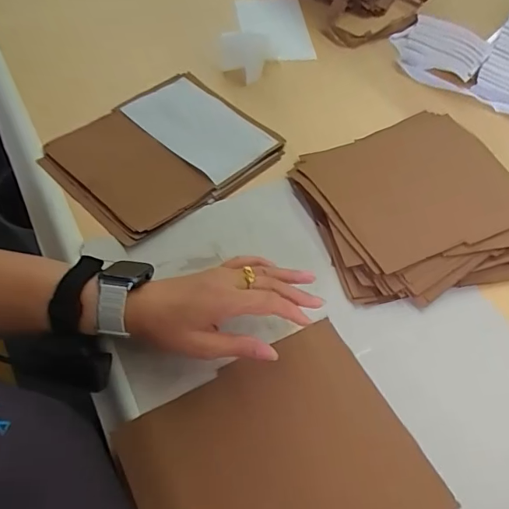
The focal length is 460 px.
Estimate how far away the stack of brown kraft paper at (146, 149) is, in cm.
57.4
